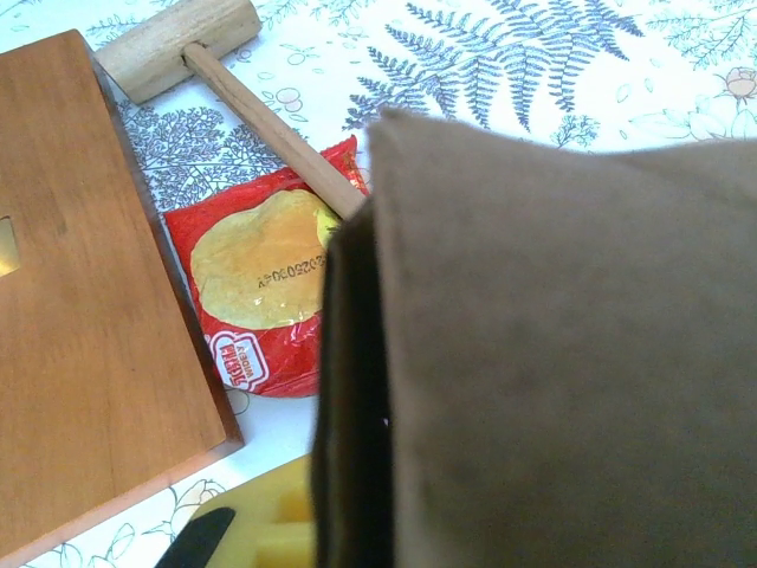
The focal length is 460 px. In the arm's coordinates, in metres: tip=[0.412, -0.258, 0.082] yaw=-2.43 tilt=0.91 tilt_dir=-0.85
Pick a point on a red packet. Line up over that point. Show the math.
Red packet: at (266, 277)
Spot straight below the gripper: (393, 470)
Offset right in the picture: about -0.041 m
Offset up in the picture: about 0.060 m
Picture right, in the arm's axes = (cos(yaw), sin(yaw)) = (cos(-2.43), sin(-2.43)) = (-0.757, -0.653)
Picture up, in the arm's axes = (-sin(yaw), cos(yaw)) = (0.653, -0.757)
Move = offset right * picture right + offset up * picture up = -0.041 * (-0.757, -0.653) + 0.060 * (0.653, -0.757) = (0.070, -0.019) m
Goal = tip + move = (0.412, -0.258) + (0.070, -0.019) = (0.482, -0.277) m
Distance to move = sqrt(0.070^2 + (-0.019)^2) = 0.073 m
Already lined up (within 0.02 m)? 0.073 >= 0.02, so no
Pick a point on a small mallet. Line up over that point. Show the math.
Small mallet: at (178, 47)
Spot straight below the gripper: (393, 470)
Offset right in the picture: about -0.092 m
Offset up in the picture: about 0.176 m
Picture right, in the arm's axes = (cos(yaw), sin(yaw)) = (cos(-2.43), sin(-2.43)) = (-0.757, -0.653)
Picture up, in the arm's axes = (-sin(yaw), cos(yaw)) = (0.653, -0.757)
Move = offset right * picture right + offset up * picture up = -0.092 * (-0.757, -0.653) + 0.176 * (0.653, -0.757) = (0.185, -0.073) m
Goal = tip + move = (0.412, -0.258) + (0.185, -0.073) = (0.597, -0.331) m
Distance to move = sqrt(0.185^2 + (-0.073)^2) = 0.199 m
Already lined up (within 0.02 m)? 0.199 >= 0.02, so no
